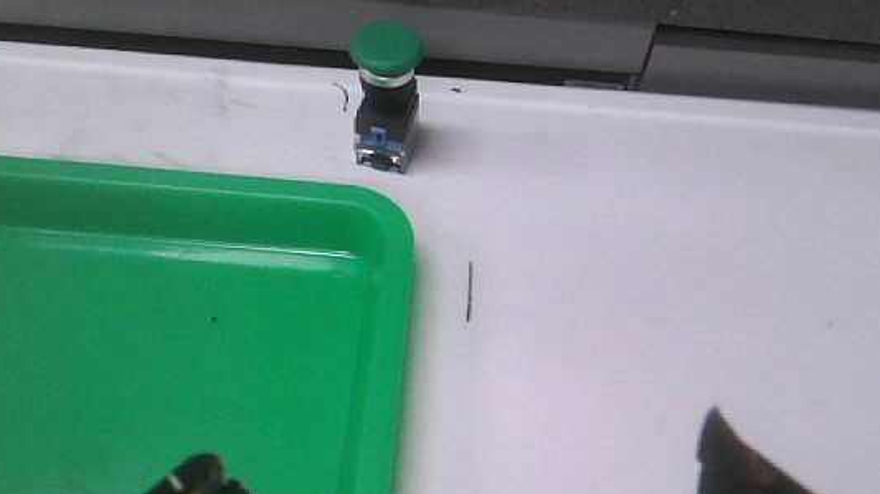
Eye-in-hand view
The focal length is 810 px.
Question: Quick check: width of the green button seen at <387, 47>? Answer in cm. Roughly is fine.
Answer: 4 cm

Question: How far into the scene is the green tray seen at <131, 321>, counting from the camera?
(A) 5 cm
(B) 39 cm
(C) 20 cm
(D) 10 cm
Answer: B

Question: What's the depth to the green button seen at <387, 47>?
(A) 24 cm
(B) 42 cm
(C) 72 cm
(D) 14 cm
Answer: B

